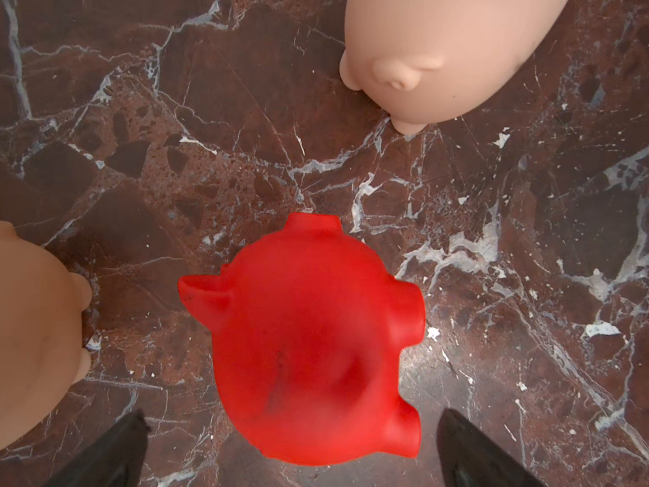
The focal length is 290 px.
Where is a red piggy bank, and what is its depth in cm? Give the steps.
Location: (307, 313)
Endpoints: (218, 388), (424, 307)
Span in the image = √((424 − 218)² + (388 − 307)²) = 221 px
Real span ≈ 9.6 cm
Distance from the camera = focal length × real span / span in the image = 290 × 9.6 / 221 = 12.6 cm
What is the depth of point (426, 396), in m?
0.22
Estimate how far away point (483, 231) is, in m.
0.22
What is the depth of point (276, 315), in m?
0.12
